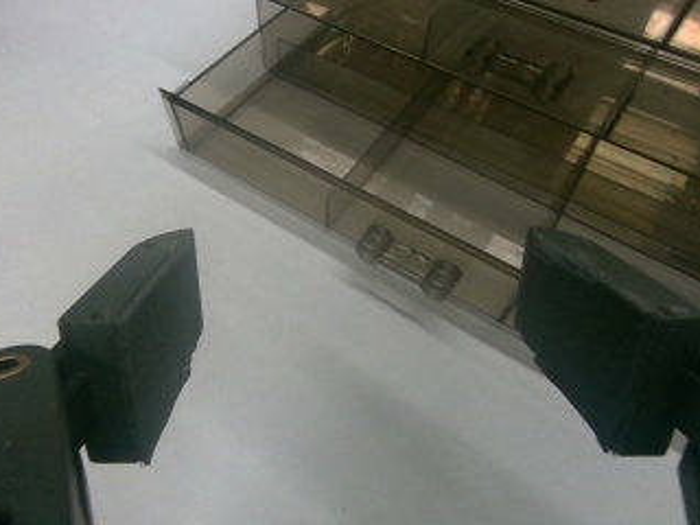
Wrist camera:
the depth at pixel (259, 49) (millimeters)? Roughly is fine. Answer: Measured from the camera, pixel (259, 49) is 208 millimetres away.
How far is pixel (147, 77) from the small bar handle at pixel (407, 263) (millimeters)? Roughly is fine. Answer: The estimated distance from the small bar handle at pixel (407, 263) to pixel (147, 77) is 165 millimetres.
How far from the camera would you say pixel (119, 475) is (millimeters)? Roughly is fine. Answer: In camera coordinates, pixel (119, 475) has a depth of 129 millimetres.
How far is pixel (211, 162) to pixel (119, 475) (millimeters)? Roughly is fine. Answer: Between pixel (211, 162) and pixel (119, 475), the distance is 121 millimetres.
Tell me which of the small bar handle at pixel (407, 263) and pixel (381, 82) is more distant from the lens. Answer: Depth comparison of the small bar handle at pixel (407, 263) and pixel (381, 82): the farther is pixel (381, 82).
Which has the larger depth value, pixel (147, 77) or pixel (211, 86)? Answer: In this photo, of pixel (147, 77) and pixel (211, 86), the more distant one is pixel (147, 77).
